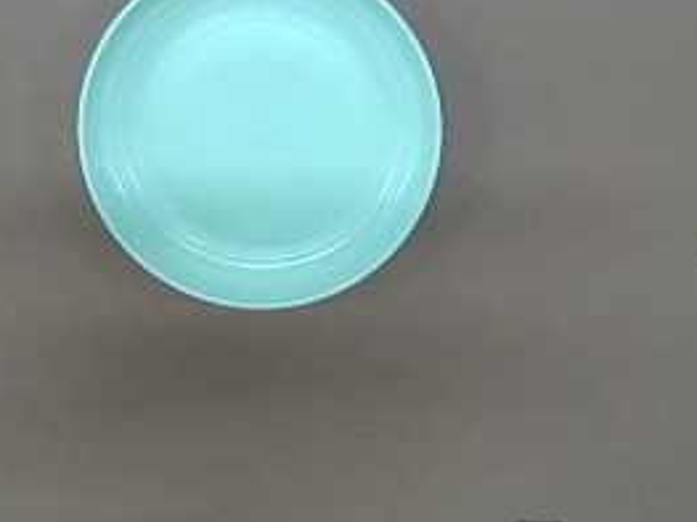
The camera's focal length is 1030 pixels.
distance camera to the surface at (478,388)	62.5 cm.
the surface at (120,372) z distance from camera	60.9 cm.
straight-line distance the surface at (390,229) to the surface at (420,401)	11.6 cm.
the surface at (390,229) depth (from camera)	57.2 cm.
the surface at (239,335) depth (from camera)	60.7 cm.
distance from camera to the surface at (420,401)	62.6 cm.
